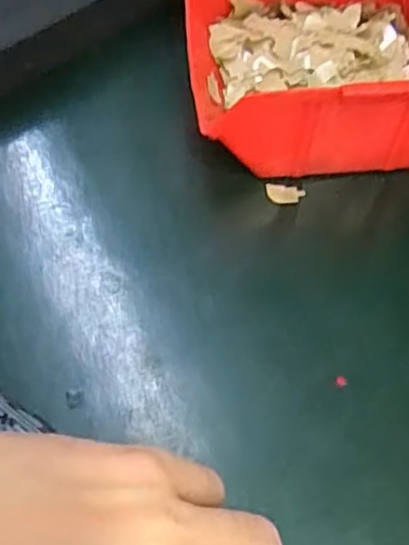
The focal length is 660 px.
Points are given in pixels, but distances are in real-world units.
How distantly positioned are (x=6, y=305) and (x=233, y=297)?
10.9 cm

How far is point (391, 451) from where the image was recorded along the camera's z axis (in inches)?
11.16

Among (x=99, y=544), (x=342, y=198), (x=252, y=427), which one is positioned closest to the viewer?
(x=99, y=544)

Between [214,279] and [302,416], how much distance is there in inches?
3.13

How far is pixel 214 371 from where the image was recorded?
0.983ft

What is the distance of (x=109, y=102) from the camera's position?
1.230 ft

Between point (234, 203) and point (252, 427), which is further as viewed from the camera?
point (234, 203)

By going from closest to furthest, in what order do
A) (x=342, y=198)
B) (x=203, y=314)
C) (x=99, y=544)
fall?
(x=99, y=544) < (x=203, y=314) < (x=342, y=198)

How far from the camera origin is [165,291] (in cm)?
32.2

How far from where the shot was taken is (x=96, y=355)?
0.984 ft

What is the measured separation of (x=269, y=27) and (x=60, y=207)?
0.150 meters

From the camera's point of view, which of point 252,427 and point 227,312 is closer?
point 252,427

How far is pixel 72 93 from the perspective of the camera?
377 millimetres

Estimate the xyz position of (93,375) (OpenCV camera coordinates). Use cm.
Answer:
(-5.1, 4.7, 29.5)

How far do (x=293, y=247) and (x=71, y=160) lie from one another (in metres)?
0.126

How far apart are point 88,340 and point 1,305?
1.85 inches

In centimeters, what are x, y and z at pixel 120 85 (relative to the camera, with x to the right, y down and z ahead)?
(-4.8, -10.6, 38.0)

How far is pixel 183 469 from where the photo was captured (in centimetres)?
20.9

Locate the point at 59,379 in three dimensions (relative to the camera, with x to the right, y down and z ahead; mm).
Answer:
(-66, 49, 295)

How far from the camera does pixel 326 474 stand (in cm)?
27.7

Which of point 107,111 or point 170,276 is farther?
point 107,111

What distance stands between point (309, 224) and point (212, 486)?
16.3 centimetres

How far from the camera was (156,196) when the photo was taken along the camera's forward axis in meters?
0.349
